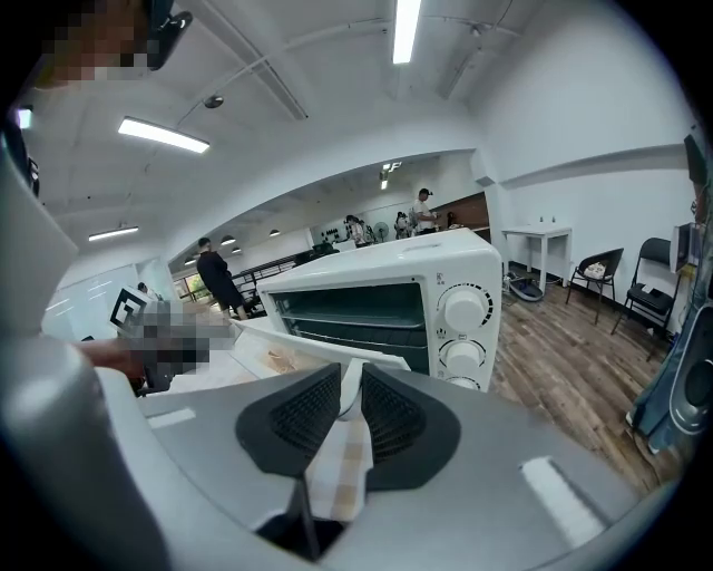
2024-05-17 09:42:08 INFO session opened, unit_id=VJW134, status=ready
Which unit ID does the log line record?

The log line records the unit ID VJW134.

What distance separates the round knobs at (461, 308) from the camera (meters)?

Approx. 0.14 m.

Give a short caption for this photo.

Robot gripper facing a white countertop oven

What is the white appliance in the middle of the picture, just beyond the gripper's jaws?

It is a toaster oven.

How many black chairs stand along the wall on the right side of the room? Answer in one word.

Two

